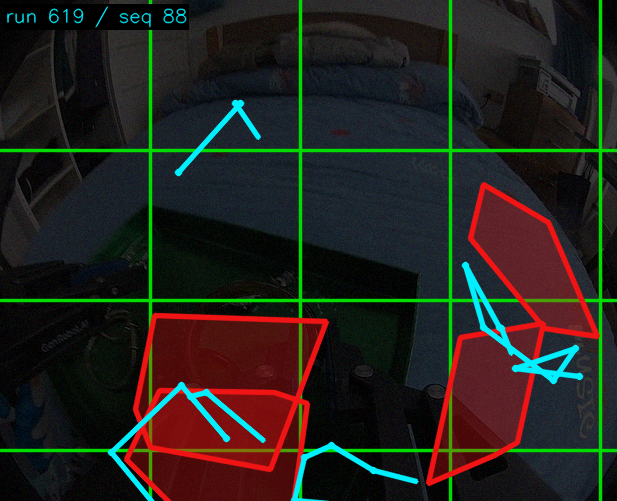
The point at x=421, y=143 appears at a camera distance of 46.2 cm.
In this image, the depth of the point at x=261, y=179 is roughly 31.2 cm.
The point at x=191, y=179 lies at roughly 32.0 cm from the camera.
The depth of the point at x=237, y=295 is 12.8 cm.
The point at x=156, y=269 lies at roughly 20.1 cm from the camera.
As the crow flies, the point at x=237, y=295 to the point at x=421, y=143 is 53.4 cm.
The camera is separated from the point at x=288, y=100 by 73.9 cm.
